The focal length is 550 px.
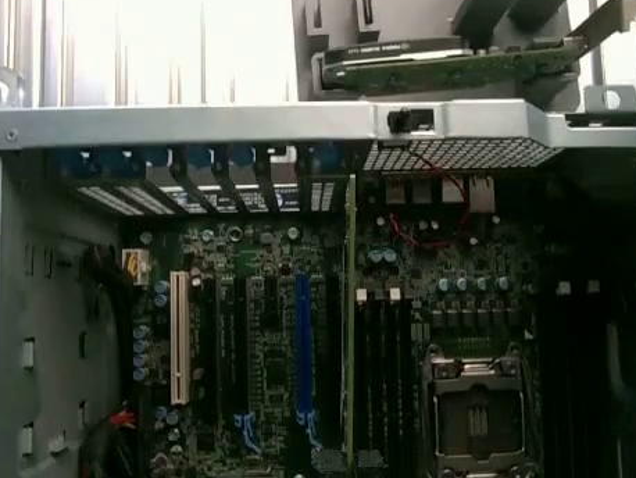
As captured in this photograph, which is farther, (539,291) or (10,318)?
(539,291)

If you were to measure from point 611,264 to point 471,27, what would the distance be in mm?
193

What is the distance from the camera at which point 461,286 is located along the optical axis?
366 mm

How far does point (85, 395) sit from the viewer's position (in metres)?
0.30

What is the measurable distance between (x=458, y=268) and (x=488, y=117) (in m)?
0.16

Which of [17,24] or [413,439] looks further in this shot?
[17,24]

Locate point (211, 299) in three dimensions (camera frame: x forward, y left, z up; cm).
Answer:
(36.5, 7.1, -4.1)

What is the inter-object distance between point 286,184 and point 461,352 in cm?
17.0

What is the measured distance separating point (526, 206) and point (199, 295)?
23.4cm

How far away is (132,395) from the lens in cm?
34.6

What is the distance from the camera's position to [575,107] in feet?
1.34

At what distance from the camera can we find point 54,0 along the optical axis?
0.41m

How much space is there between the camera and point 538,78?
36.9 centimetres

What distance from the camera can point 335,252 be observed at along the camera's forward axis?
1.230ft

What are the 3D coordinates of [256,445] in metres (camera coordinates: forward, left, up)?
(0.355, 0.041, -0.136)

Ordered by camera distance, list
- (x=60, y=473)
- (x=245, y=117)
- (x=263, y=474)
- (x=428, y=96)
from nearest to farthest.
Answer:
1. (x=245, y=117)
2. (x=60, y=473)
3. (x=263, y=474)
4. (x=428, y=96)

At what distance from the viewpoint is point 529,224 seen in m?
0.38

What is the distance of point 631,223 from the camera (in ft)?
1.11

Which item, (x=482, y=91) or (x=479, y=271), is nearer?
(x=479, y=271)

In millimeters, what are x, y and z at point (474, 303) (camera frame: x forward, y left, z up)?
(371, -107, -44)

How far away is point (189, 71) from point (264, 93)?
5.8cm

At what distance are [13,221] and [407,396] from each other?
25.5cm

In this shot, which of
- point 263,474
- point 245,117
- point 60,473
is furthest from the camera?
point 263,474
